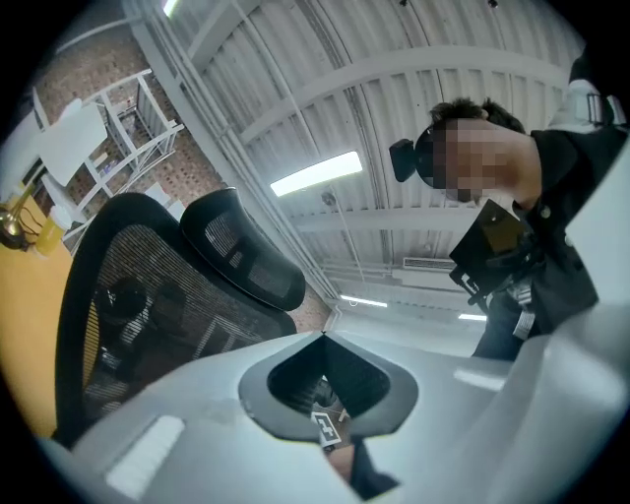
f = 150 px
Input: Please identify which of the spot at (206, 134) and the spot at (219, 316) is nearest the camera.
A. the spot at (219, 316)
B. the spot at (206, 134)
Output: A. the spot at (219, 316)
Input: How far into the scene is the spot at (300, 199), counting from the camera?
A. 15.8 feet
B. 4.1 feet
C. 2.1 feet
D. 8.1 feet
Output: D. 8.1 feet
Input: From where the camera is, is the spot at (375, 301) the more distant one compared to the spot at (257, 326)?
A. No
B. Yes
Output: B. Yes
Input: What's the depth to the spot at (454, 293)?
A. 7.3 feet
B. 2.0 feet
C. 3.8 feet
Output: A. 7.3 feet
